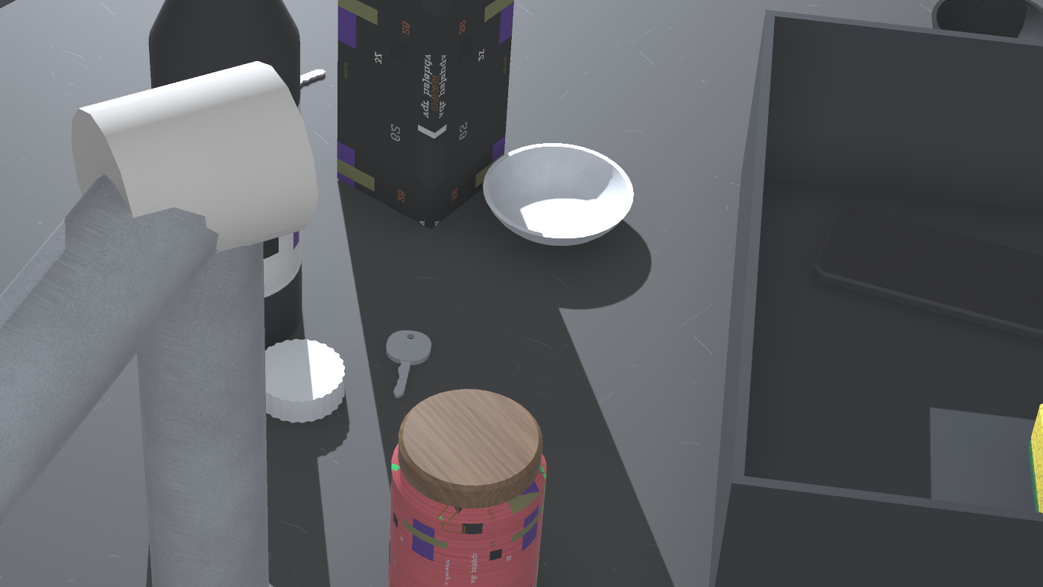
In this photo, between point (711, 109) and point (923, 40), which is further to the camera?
point (711, 109)

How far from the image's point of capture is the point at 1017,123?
1388mm

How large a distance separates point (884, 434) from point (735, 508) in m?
0.211

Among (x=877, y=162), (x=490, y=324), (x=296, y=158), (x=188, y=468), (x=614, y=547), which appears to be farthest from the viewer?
(x=877, y=162)

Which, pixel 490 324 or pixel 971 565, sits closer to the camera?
pixel 971 565

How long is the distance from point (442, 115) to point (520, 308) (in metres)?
0.117

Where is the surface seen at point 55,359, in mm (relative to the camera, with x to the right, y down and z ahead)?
(-149, 21, 761)

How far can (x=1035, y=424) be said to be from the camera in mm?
1258

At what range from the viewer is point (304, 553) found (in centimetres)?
119.3

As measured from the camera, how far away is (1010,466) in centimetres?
126.3

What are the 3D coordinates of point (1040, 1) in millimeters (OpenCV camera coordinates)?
(349, -196, 1599)

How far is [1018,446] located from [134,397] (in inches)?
18.65

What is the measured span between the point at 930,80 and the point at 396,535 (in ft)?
1.499

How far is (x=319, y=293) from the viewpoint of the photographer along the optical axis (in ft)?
4.396

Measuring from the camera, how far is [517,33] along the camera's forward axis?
60.56 inches

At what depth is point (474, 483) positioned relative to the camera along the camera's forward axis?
3.532 ft

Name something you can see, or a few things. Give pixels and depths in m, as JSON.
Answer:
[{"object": "bowl", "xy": [558, 193], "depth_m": 1.412}, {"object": "key", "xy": [407, 354], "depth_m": 1.302}]

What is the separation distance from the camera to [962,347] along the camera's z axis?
1331 mm
